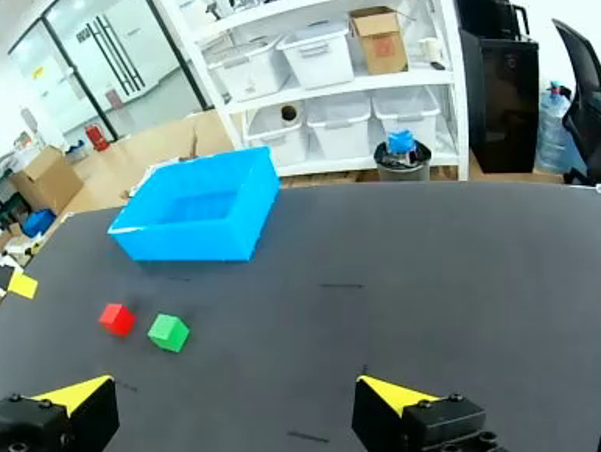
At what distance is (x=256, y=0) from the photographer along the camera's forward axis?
3.907ft

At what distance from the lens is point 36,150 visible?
9.923 feet

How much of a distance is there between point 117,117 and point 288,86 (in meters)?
3.30

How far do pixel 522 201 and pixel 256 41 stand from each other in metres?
1.50

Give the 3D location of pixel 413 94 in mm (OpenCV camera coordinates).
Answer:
(566, -650, 1463)

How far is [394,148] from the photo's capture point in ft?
4.45

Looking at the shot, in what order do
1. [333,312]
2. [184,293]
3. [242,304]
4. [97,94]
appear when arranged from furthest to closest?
[97,94] → [184,293] → [242,304] → [333,312]

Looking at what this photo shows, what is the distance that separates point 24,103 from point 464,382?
5.58m

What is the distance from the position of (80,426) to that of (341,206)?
40.4cm

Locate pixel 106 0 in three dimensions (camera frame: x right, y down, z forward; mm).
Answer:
(-1985, -2654, 2581)

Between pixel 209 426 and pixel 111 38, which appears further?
pixel 111 38

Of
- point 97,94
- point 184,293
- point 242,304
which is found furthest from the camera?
point 97,94

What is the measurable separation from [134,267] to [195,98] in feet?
11.10

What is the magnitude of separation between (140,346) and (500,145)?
170.0 cm

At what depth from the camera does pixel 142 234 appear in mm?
419

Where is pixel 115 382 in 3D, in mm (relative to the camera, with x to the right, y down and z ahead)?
(-216, 184, 314)

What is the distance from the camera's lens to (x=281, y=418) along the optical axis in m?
0.25

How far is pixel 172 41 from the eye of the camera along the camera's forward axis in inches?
114.38

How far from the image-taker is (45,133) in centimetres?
371.7

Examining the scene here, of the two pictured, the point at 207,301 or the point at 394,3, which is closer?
the point at 207,301

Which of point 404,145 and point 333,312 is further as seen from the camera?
point 404,145

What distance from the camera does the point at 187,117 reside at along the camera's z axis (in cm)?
333.4

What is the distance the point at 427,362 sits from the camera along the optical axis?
25.5 centimetres
